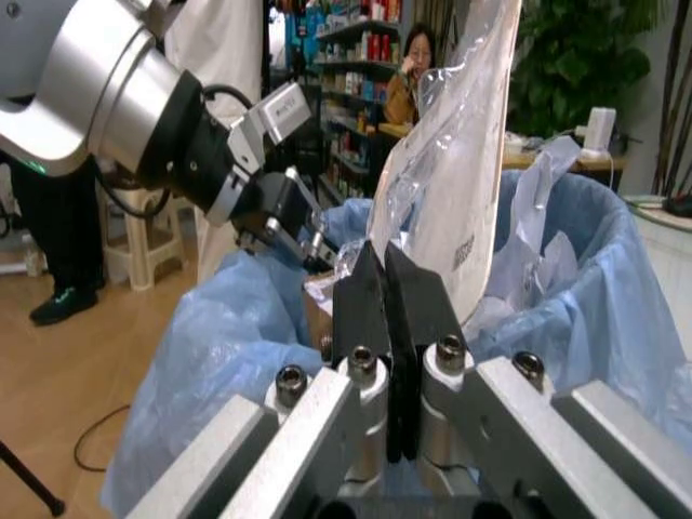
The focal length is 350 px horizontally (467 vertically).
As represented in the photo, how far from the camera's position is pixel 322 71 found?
13.310ft

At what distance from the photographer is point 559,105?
89.93 inches

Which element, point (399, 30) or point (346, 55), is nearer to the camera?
point (399, 30)

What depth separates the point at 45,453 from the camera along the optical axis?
1155 millimetres

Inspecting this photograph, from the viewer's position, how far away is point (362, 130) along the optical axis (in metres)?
2.982

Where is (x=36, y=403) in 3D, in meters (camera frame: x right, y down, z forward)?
(-1.174, 0.408, 1.323)

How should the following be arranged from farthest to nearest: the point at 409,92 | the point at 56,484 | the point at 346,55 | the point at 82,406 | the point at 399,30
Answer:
the point at 346,55
the point at 399,30
the point at 409,92
the point at 82,406
the point at 56,484

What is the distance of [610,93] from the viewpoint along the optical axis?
2.312m

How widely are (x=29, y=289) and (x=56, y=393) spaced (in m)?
0.930

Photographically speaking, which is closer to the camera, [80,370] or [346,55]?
[80,370]

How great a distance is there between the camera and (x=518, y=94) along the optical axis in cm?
255.7

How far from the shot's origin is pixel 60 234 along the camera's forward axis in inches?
71.30

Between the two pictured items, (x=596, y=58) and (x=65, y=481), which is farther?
(x=596, y=58)

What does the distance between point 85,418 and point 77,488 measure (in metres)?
0.267

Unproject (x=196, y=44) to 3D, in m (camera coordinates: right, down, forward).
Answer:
(-0.417, -0.461, 0.985)

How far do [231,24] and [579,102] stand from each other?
7.397 feet

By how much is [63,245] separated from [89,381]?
72.5cm

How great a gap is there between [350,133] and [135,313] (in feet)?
7.070

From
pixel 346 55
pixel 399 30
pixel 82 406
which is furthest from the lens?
pixel 346 55

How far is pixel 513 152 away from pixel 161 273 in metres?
2.085

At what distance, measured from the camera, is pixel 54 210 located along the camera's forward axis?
5.830 feet

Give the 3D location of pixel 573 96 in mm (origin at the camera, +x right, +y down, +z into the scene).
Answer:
(1507, -808, 2264)

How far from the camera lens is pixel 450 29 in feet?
11.447
